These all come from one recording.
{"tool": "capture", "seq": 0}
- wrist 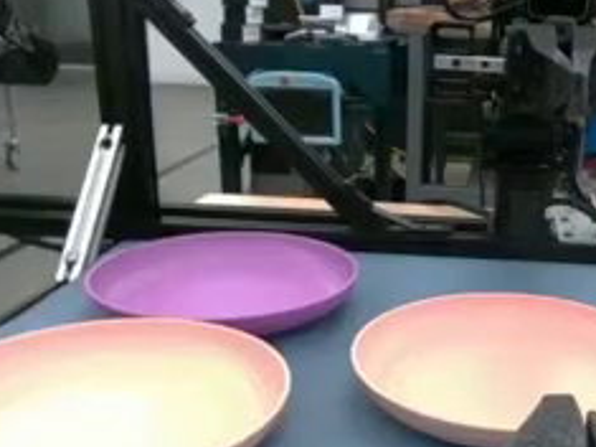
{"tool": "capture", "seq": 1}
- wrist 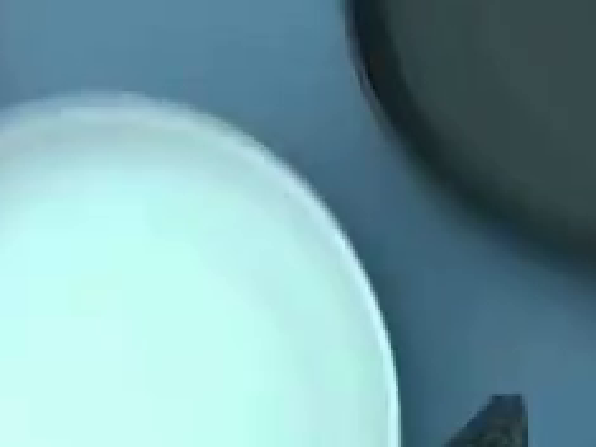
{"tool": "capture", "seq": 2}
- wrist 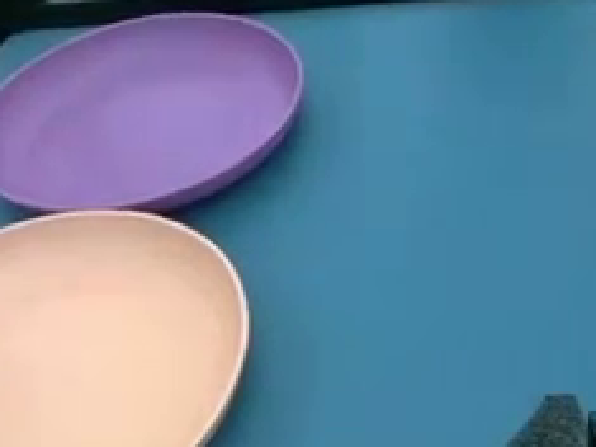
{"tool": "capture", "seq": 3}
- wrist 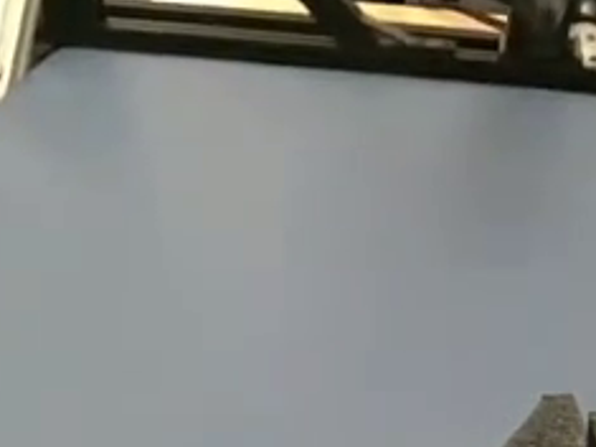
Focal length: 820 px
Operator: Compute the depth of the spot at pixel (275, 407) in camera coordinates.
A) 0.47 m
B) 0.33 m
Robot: B)
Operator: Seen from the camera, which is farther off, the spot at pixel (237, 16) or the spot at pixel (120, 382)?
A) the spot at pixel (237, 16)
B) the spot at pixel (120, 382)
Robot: A)
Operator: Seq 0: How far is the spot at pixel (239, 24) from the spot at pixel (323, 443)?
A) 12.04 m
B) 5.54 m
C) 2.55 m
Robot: C)
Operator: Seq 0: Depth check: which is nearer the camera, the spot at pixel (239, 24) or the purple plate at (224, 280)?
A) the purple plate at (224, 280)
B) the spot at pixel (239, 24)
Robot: A)
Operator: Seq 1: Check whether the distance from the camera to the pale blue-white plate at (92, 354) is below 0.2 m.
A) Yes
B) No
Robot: B)
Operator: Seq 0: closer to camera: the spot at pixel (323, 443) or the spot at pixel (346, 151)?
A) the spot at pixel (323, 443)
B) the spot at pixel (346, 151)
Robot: A)
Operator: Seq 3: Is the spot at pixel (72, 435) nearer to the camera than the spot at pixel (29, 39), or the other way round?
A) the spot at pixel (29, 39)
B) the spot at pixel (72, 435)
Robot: B)
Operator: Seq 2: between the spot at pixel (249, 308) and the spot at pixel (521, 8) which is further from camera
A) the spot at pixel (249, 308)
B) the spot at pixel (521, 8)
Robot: B)
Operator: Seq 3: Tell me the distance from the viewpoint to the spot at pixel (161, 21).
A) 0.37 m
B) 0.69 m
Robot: B)
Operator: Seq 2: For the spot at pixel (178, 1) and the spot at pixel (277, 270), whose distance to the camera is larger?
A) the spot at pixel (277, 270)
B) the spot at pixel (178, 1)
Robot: B)
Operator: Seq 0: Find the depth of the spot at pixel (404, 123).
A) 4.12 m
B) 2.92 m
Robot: B)
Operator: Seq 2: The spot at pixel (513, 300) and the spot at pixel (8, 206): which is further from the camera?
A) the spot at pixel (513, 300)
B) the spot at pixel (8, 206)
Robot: B)
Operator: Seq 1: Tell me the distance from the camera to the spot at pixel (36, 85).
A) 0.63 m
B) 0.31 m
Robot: B)
